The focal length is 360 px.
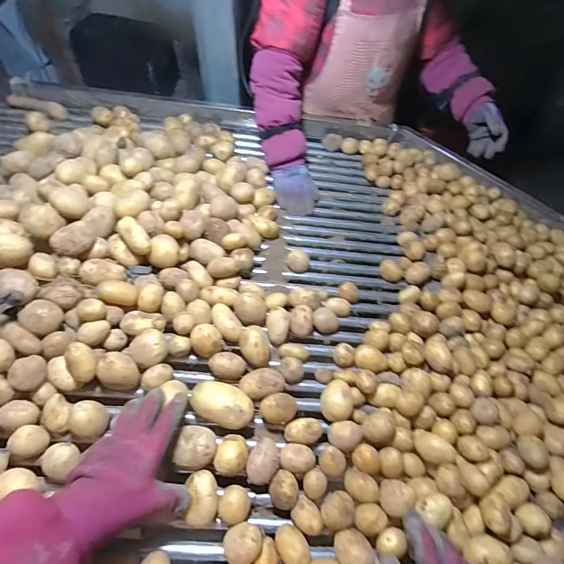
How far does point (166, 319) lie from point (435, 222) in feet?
1.908

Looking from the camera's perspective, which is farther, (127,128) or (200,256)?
(127,128)

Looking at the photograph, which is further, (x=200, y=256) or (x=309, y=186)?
(x=309, y=186)

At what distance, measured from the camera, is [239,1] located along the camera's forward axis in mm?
761

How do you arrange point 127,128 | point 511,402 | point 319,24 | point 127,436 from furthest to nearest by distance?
point 127,128
point 319,24
point 511,402
point 127,436

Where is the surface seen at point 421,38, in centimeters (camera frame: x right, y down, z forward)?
(32.9, -57.5, 83.8)

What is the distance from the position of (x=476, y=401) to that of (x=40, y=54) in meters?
2.680

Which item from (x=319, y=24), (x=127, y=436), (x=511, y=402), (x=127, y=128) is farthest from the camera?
(x=127, y=128)

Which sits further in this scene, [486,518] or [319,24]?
[319,24]

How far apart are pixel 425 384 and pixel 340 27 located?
714 millimetres

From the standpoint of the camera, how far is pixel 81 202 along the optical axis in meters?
0.598

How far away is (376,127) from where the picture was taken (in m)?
0.951

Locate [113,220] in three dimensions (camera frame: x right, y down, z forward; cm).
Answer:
(-29.2, -10.7, 61.8)

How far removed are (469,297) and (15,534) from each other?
679 millimetres

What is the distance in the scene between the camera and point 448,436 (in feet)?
1.634

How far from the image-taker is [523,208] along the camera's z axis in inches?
32.71

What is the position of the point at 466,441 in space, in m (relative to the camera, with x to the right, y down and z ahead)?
(0.257, 0.223, 0.497)

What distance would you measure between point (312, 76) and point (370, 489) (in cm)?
83.7

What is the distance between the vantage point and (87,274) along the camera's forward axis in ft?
1.840

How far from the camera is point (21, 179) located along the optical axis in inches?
25.44

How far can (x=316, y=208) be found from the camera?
2.606 feet

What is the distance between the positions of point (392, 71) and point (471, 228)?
1.366ft

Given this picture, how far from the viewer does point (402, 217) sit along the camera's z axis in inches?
31.35
